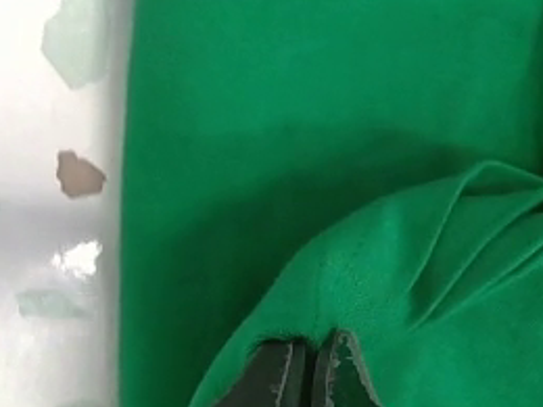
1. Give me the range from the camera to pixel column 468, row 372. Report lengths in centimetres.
Looks like 18.8 centimetres.
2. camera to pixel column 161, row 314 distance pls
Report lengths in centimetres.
Roughly 18.0 centimetres from the viewpoint.
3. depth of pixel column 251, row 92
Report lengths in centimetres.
Pixel column 251, row 92 sits about 17.2 centimetres away.
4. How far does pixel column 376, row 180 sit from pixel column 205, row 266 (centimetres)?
Close to 4.4 centimetres.
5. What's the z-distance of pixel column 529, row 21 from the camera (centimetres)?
It's 19.4 centimetres away.
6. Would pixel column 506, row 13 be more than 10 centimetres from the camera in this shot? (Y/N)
Y
